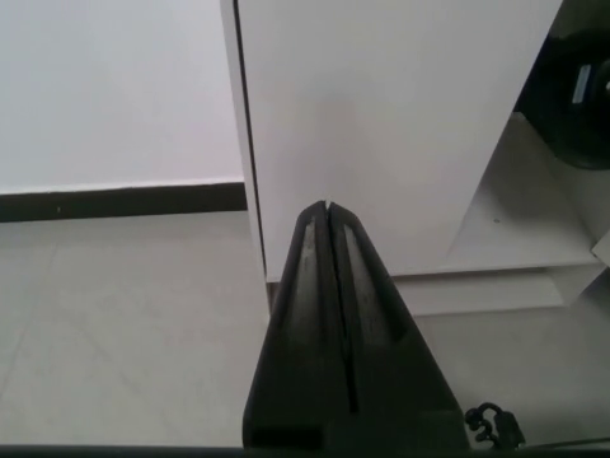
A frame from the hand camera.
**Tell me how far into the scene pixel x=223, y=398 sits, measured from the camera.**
approximately 51.3 centimetres

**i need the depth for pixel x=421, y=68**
approximately 29.0 centimetres

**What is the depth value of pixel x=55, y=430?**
approximately 48.4 centimetres

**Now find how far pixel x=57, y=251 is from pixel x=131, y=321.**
approximately 18.4 centimetres

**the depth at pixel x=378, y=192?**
approximately 37.9 centimetres

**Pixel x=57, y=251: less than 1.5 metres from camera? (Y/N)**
Y

